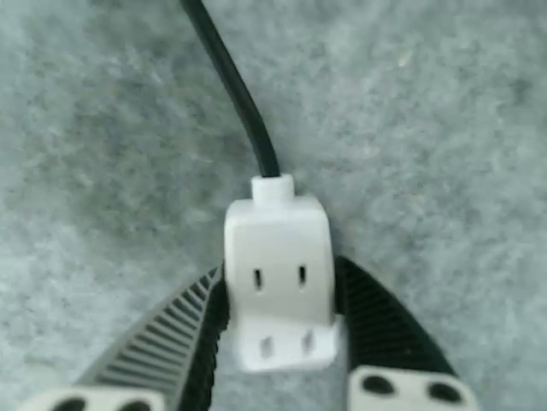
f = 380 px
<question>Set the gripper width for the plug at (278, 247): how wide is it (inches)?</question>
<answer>The plug at (278, 247): about 1.2 in.</answer>
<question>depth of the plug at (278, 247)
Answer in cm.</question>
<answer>It's 10.9 cm away.</answer>
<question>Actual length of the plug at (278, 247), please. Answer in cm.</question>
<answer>I'd put the plug at (278, 247) at 5.7 cm.</answer>
